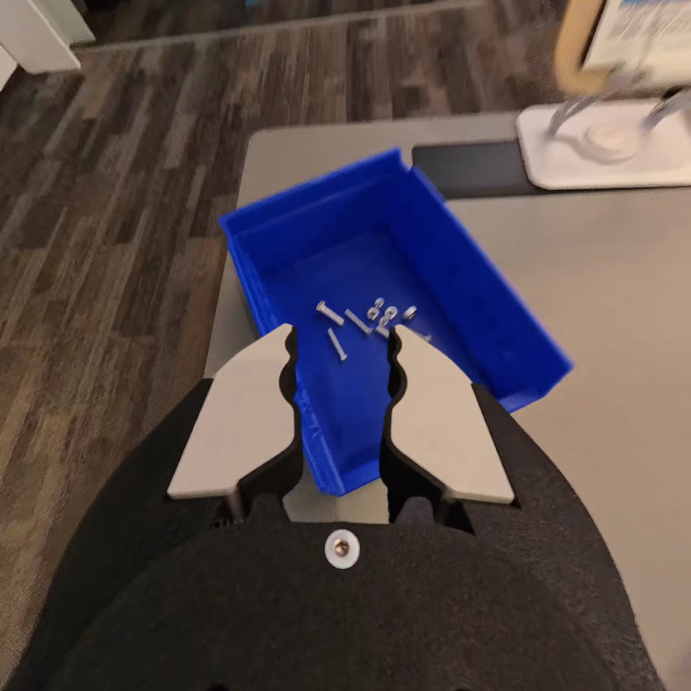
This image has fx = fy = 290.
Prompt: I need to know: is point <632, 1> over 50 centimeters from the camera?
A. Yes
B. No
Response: B. No

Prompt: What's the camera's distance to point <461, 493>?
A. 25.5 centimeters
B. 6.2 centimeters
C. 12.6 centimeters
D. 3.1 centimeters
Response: B. 6.2 centimeters

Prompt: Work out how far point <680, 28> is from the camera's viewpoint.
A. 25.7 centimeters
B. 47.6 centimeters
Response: A. 25.7 centimeters

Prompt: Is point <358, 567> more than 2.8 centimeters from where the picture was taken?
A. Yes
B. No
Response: A. Yes

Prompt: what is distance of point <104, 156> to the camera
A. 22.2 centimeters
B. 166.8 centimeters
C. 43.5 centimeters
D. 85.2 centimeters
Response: B. 166.8 centimeters

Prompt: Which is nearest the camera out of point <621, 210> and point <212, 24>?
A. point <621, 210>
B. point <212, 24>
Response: A. point <621, 210>

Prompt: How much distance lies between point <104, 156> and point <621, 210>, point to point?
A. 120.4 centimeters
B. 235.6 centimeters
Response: B. 235.6 centimeters

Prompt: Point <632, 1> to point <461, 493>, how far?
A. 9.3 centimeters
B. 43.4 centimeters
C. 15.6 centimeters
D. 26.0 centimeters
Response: B. 43.4 centimeters

